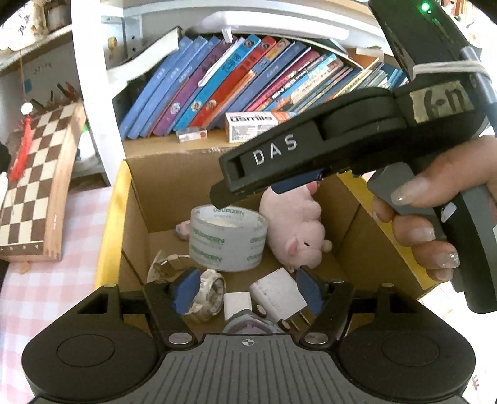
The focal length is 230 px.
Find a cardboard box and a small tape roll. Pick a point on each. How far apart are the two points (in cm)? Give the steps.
Cardboard box: at (159, 185), depth ≈ 24.5 cm
Small tape roll: at (228, 237), depth ≈ 20.7 cm
Offset in the image plane ≈ 9.8 cm
Depth offset = 24.5 − 20.7 = 3.8 cm
Distance = √(offset in the image plane² + depth offset²) = √(9.8² + 3.8²) = 10.5 cm
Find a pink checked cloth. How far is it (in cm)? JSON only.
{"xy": [71, 284], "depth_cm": 22.4}
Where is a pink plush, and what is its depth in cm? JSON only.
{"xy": [295, 230], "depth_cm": 23.8}
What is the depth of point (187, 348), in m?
0.056
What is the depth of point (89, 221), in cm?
30.1
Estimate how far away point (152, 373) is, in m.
0.044
